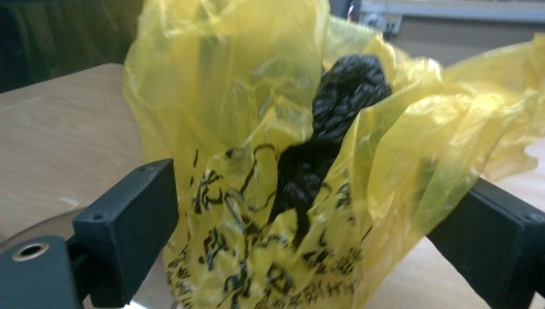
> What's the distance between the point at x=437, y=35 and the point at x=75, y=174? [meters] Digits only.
1.453
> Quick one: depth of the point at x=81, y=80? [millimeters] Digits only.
518
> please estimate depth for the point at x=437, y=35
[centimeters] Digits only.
123.6
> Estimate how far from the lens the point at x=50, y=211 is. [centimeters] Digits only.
23.0
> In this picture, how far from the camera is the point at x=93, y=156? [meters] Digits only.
0.301
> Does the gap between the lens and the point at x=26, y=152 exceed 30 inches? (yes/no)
no
